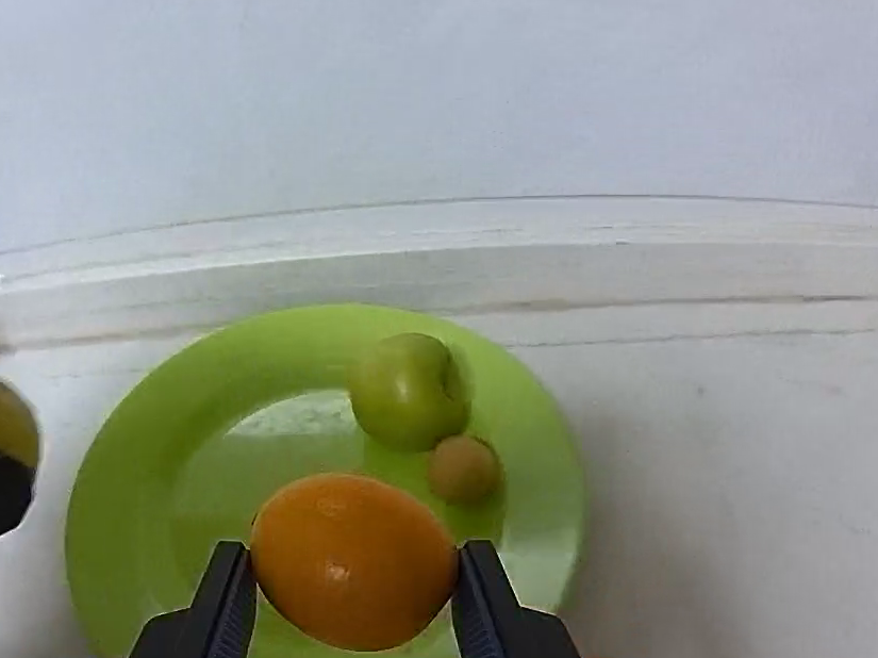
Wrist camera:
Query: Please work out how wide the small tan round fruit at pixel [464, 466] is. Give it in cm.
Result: Somewhere near 3.2cm.
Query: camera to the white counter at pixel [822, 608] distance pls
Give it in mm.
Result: About 218mm.
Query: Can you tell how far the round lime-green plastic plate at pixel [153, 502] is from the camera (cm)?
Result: It's roughly 28.3cm from the lens.
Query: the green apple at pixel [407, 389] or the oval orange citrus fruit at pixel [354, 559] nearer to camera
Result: The nearer one is the oval orange citrus fruit.
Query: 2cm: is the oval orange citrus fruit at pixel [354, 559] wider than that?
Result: yes
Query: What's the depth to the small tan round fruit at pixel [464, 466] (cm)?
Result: It's 26.0cm away.
